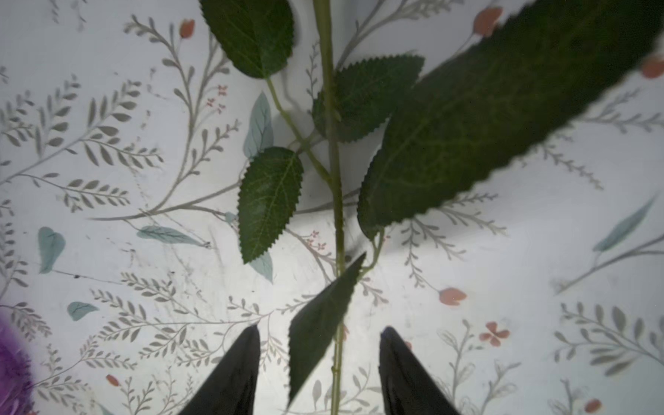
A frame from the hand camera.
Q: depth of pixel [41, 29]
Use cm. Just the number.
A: 11.5
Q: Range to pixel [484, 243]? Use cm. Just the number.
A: 11.6
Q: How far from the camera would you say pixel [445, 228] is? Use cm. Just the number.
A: 11.7
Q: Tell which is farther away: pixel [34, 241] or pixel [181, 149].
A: pixel [34, 241]
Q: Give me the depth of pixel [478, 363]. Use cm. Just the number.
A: 12.9
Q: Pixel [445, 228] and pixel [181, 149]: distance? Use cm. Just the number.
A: 13.2
